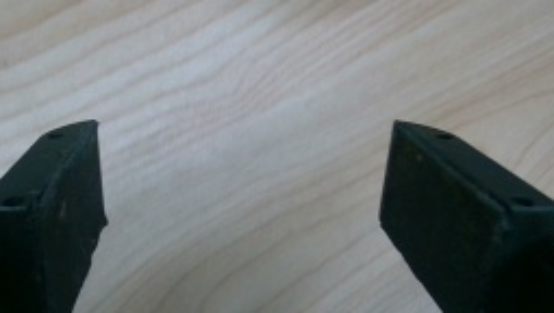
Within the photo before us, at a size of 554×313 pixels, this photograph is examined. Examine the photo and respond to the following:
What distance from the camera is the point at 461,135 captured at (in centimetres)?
16.2

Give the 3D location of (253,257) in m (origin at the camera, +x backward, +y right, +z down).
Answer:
(-0.131, -0.007, 0.028)

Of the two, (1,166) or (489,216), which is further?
(1,166)

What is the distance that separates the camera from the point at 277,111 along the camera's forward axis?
15.4cm

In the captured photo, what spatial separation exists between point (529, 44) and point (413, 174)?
0.116m

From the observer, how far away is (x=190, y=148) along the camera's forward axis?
142 millimetres

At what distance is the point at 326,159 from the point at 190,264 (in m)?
0.053

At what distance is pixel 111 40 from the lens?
0.154 meters

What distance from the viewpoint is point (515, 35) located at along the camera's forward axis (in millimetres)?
188

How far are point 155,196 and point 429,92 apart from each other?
0.323ft

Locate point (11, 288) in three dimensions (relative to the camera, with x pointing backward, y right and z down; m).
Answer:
(-0.070, -0.042, 0.021)

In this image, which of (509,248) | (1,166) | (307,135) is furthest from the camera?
(307,135)

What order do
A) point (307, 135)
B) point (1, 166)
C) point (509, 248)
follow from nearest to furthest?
point (509, 248), point (1, 166), point (307, 135)

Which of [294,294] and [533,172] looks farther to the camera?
[533,172]

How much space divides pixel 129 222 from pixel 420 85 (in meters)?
0.107

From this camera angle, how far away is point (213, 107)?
15.0 cm

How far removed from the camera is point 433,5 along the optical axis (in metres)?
0.188

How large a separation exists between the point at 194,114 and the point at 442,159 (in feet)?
0.263

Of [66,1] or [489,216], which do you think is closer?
[489,216]

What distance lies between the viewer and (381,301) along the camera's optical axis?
132 mm

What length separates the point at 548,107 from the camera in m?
0.174

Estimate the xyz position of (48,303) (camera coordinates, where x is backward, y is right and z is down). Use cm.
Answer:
(-7.2, -3.7, 2.4)

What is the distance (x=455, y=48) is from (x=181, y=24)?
0.321ft
